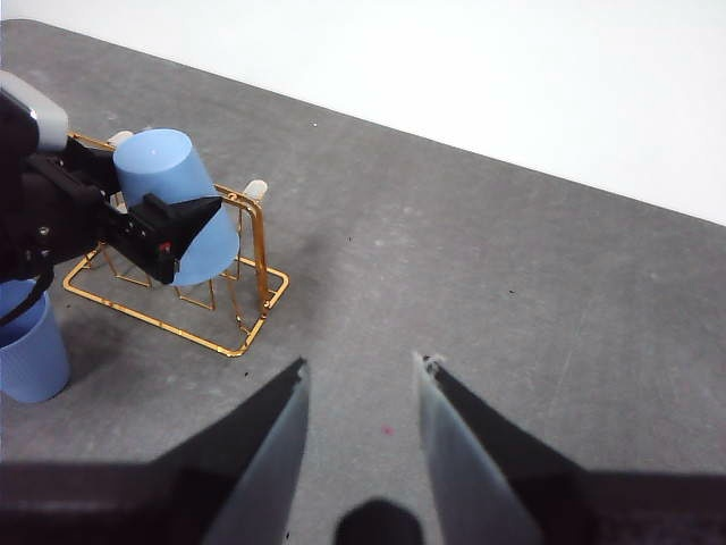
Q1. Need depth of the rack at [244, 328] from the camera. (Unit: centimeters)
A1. 56.5cm

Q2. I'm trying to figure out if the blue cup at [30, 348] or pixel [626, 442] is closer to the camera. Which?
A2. The blue cup at [30, 348]

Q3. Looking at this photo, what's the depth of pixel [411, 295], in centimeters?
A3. 63.0cm

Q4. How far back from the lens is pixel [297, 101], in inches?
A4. 34.2in

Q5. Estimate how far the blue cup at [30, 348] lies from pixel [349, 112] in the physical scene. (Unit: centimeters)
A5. 60.7cm

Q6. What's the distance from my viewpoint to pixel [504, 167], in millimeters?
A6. 828mm

